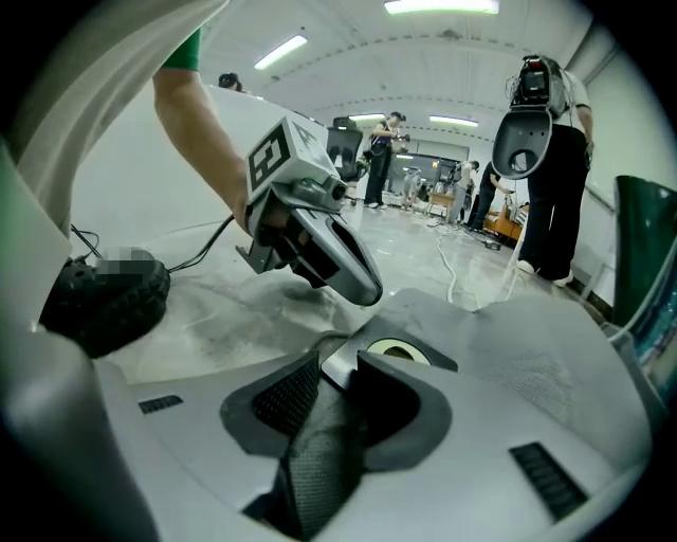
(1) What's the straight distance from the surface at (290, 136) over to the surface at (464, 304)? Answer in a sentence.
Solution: The real-world distance between the surface at (290, 136) and the surface at (464, 304) is approximately 336 mm.
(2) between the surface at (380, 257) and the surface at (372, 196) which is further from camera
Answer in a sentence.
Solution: Of the surface at (380, 257) and the surface at (372, 196), the one farther from the camera is the surface at (372, 196).
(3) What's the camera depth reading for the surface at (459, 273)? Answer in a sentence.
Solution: Measured from the camera, the surface at (459, 273) is 357 mm away.
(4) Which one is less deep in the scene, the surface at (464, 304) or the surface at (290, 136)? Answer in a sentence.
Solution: Comparing how far the surface at (464, 304) and the surface at (290, 136) are from the camera, the nearer is the surface at (290, 136).
